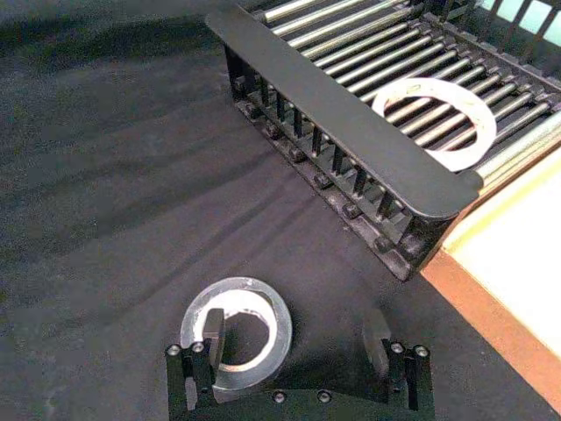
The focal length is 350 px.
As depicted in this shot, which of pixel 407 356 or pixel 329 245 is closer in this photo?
pixel 407 356

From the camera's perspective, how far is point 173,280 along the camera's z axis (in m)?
0.225

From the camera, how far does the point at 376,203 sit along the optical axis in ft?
0.750

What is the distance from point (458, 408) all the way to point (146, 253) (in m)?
0.208

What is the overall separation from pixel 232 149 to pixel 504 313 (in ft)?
0.715

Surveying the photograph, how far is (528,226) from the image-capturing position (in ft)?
0.760

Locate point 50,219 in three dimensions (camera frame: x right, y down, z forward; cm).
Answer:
(-17.5, 0.3, 25.8)

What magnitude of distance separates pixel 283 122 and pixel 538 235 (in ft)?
0.639

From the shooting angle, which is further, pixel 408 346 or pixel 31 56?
pixel 31 56

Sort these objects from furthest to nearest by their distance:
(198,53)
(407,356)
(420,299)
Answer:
1. (198,53)
2. (420,299)
3. (407,356)

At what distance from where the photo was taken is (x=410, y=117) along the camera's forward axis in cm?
29.3

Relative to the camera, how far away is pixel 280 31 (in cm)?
28.1

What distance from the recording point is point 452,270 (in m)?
0.193

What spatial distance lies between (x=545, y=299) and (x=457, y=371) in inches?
2.88

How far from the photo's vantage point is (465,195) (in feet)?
0.474

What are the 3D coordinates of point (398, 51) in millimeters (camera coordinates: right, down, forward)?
(112, -160, 333)

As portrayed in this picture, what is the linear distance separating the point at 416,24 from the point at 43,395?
0.441 m

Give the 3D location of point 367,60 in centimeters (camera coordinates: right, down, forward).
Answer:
(8.3, -15.2, 33.5)

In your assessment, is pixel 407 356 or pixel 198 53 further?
pixel 198 53

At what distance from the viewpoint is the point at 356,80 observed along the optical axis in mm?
318

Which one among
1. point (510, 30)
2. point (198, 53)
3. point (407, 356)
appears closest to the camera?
point (407, 356)

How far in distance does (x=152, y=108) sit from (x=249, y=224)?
165 millimetres

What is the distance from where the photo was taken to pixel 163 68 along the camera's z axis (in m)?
0.356
